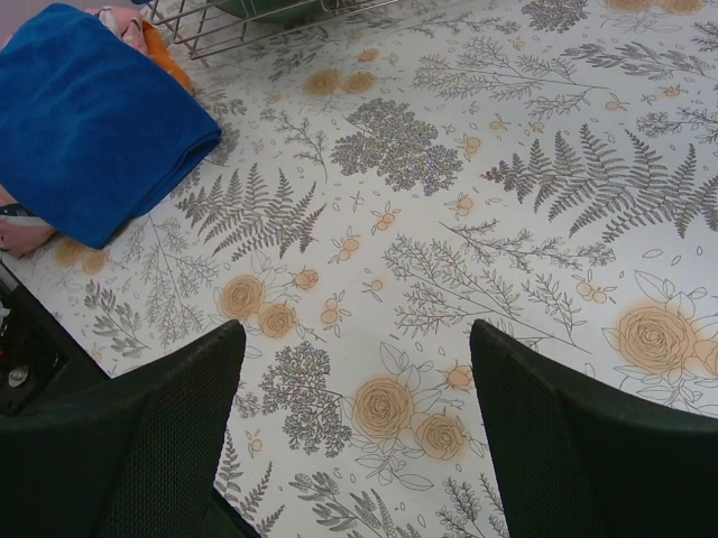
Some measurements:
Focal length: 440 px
Question: Taking point (440, 335) as the reference, how far behind it is point (247, 85) in depth? A rough figure will do.
Answer: Around 179 mm.

Question: Of point (292, 86) and point (696, 179), which sits deeper in the scene?
Answer: Point (292, 86).

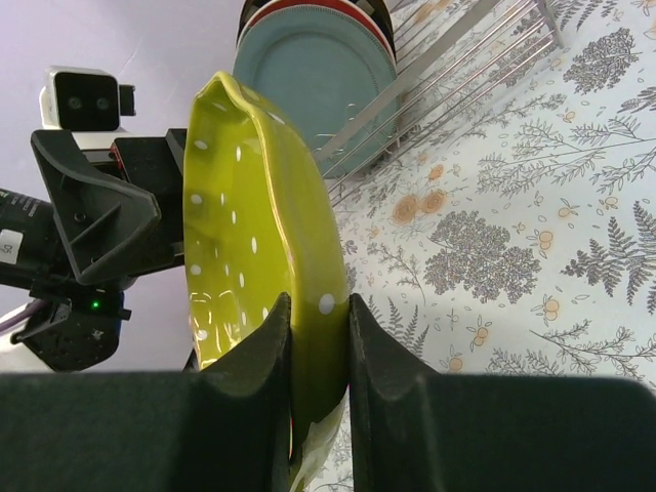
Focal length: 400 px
Question: Of point (36, 406) and point (83, 71), which sits deeper in the scene?
Answer: Point (83, 71).

